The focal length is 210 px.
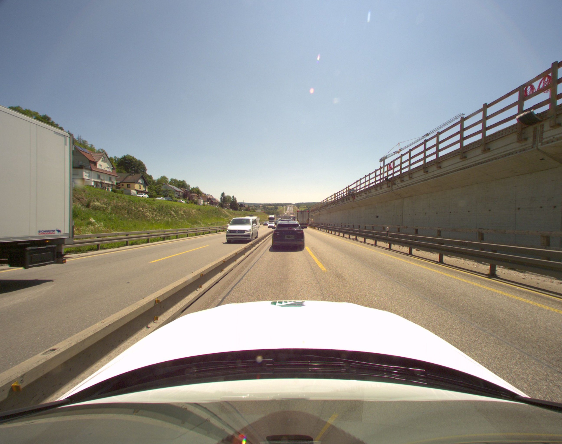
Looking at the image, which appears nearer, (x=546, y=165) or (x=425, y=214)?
(x=546, y=165)

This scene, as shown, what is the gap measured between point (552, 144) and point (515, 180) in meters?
2.35

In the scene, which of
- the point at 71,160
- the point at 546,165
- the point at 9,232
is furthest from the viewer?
the point at 546,165

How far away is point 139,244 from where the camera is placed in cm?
1417

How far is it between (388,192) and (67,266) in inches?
779

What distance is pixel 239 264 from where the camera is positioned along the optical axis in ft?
25.2

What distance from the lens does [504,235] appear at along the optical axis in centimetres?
914

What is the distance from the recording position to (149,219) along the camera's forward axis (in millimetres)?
31831

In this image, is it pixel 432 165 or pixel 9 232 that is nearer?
pixel 9 232

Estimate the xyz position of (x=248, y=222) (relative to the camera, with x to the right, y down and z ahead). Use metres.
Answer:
(-3.09, 0.16, 17.96)

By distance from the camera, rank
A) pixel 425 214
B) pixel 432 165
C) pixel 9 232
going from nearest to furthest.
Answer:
1. pixel 9 232
2. pixel 432 165
3. pixel 425 214

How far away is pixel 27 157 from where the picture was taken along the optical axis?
193 inches

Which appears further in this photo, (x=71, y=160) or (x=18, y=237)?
(x=71, y=160)

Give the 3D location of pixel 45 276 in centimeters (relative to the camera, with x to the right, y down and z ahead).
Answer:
(-683, 156, 600)

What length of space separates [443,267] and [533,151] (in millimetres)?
5089

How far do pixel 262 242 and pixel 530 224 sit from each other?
13.3 m

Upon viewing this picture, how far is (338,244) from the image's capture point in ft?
45.9

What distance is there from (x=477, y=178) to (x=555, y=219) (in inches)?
133

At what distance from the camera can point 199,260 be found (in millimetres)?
8470

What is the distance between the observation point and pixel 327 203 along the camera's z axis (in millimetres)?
44286

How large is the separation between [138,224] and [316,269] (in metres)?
30.1

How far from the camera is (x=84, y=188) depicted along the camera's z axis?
625 centimetres

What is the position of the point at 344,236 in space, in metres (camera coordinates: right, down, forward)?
(6.16, 1.60, 21.75)
